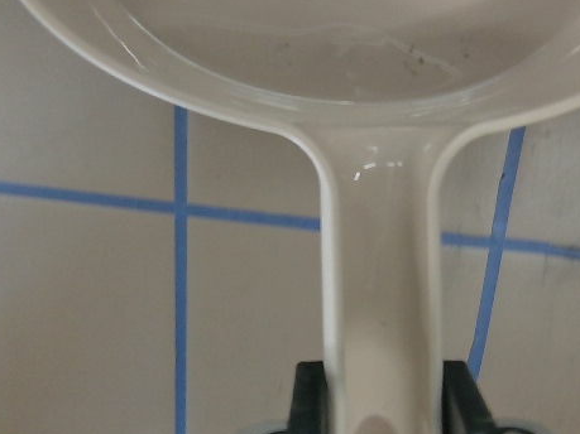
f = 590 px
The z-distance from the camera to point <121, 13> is 8 inches.
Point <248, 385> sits 20 inches from the camera.
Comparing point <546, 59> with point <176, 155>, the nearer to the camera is point <546, 59>.
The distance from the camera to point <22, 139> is 18 inches.
